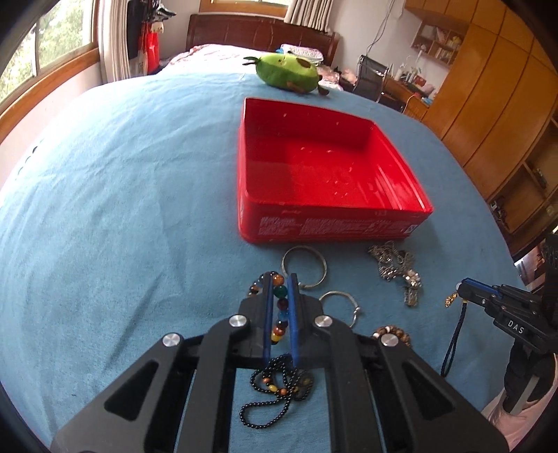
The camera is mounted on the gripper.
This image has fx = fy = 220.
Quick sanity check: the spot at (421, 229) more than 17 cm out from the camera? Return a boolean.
true
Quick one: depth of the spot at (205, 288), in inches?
7.7 in
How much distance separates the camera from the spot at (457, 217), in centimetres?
37.6 cm
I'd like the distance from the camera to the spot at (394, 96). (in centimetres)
188.6 cm
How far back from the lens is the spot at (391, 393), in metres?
0.045 m
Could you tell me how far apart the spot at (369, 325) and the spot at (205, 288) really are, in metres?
0.181 m
